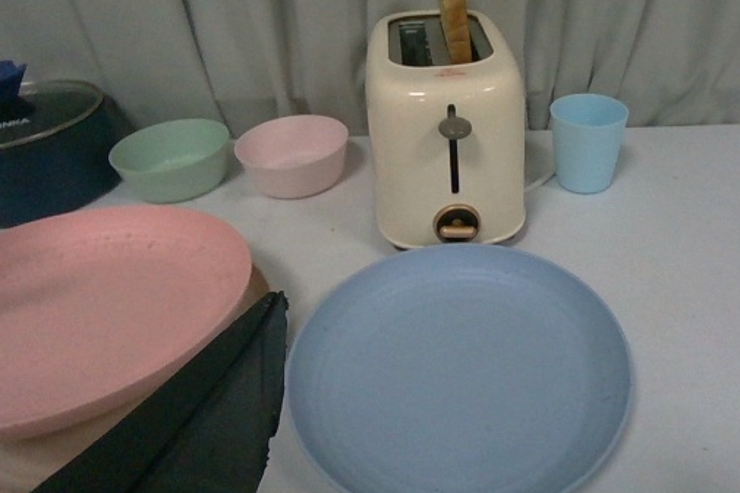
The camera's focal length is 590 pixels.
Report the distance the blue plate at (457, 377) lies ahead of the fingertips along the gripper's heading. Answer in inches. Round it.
8 inches

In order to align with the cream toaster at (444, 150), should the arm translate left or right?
left

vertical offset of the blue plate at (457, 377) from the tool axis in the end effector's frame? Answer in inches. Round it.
10 inches down

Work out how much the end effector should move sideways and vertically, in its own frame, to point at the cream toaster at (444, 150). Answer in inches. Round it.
1 inch to the left, 6 inches down

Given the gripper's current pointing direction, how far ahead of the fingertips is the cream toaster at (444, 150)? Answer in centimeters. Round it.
32 centimeters

